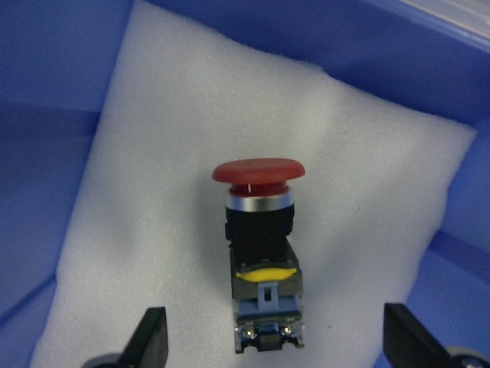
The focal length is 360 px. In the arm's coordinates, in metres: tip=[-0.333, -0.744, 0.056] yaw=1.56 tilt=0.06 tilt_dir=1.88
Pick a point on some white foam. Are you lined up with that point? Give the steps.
White foam: at (197, 101)
Where the gripper would land: (272, 312)
Error right in the picture ≈ -0.031 m
Error up in the picture ≈ 0.096 m
Picture right, in the arm's axes = (cos(yaw), sin(yaw)) = (cos(1.56), sin(1.56)) = (0.011, 1.000)
Picture up, in the arm's axes = (-sin(yaw), cos(yaw)) = (-1.000, 0.011)
Move = error right · picture right + error up · picture up = -0.031 · (0.011, 1.000) + 0.096 · (-1.000, 0.011) = (-0.096, -0.030) m
Goal = tip + move = (-0.333, -0.744) + (-0.096, -0.030) = (-0.429, -0.774) m
Distance to move = √((-0.096)² + (-0.030)²) = 0.101 m
Lined up (within 0.02 m)? 0.101 ≥ 0.02, so no
